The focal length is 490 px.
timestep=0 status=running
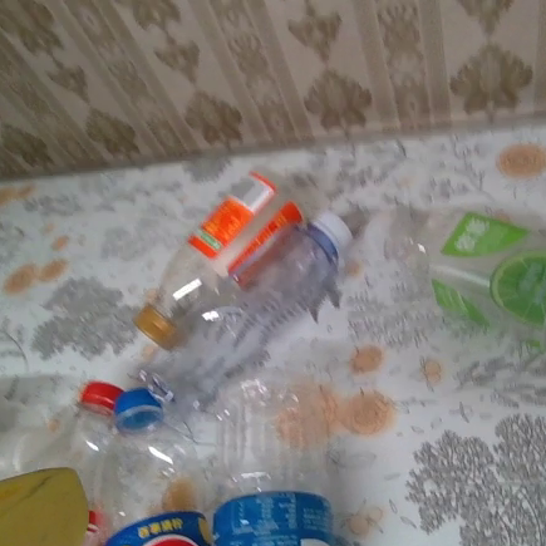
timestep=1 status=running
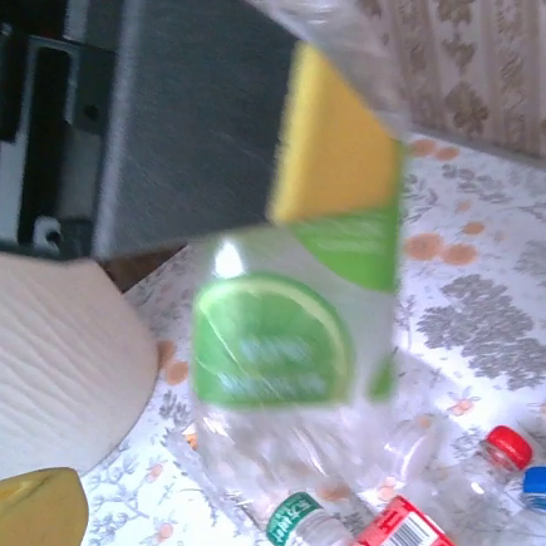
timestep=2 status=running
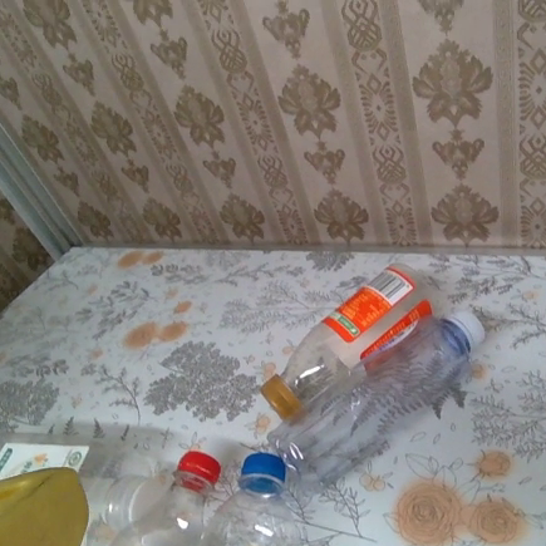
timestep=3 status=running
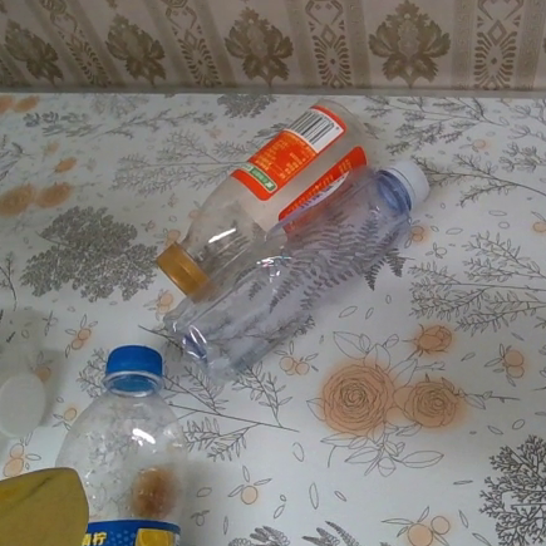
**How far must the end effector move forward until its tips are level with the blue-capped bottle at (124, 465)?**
approx. 117 mm

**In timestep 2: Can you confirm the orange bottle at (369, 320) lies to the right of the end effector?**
yes

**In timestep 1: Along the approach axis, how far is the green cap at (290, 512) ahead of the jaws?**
approx. 163 mm

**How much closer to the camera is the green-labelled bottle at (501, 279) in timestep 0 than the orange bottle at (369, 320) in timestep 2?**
104 mm

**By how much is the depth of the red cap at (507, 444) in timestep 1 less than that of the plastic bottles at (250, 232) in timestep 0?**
58 mm

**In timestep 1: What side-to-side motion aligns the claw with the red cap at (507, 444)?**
right by 118 mm

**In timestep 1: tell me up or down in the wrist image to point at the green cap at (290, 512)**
down

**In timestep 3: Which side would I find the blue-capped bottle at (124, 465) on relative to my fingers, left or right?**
left

